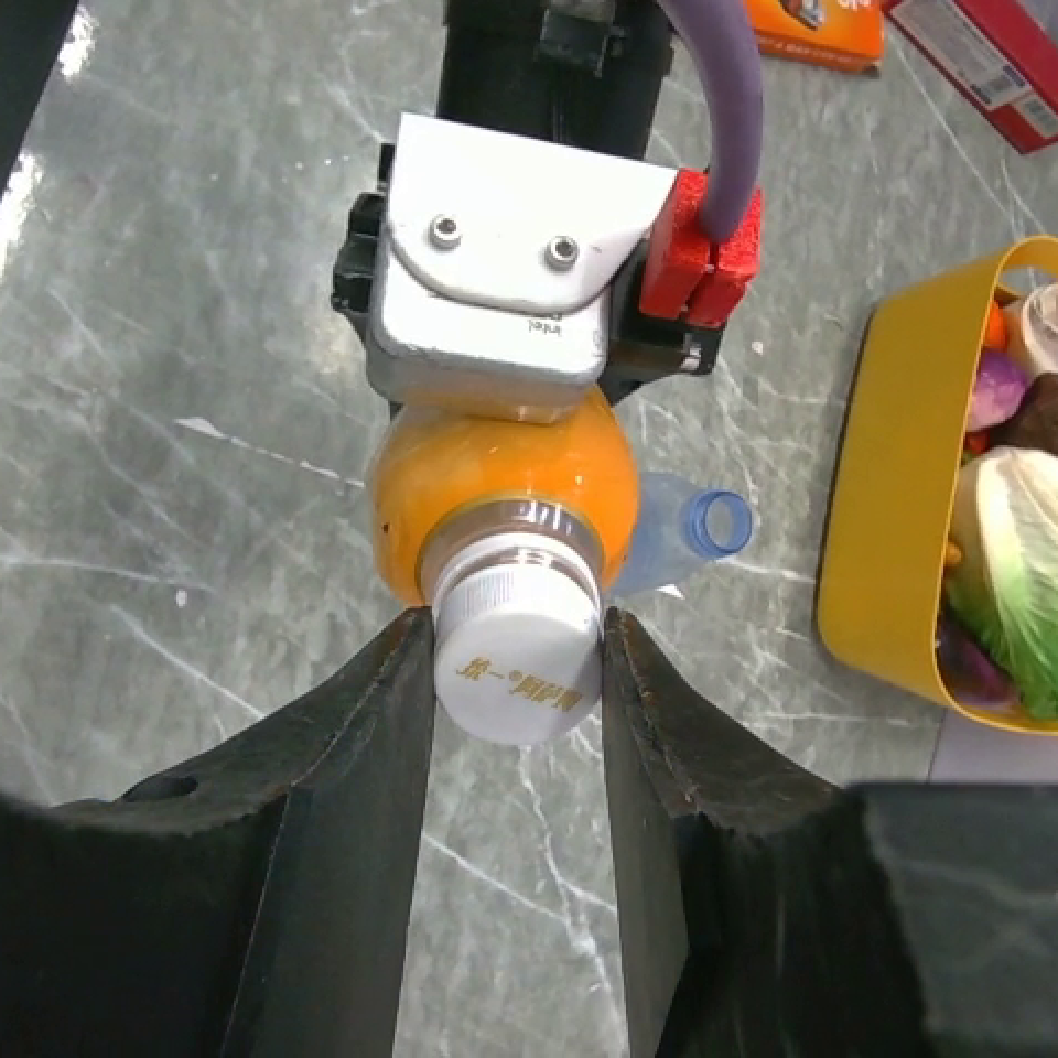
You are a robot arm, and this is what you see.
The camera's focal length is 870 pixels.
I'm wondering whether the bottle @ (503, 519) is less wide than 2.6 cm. no
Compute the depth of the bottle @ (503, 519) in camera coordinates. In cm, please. 15.5 cm
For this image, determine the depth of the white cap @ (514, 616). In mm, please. 138 mm
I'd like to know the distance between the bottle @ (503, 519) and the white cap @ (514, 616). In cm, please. 2.3 cm
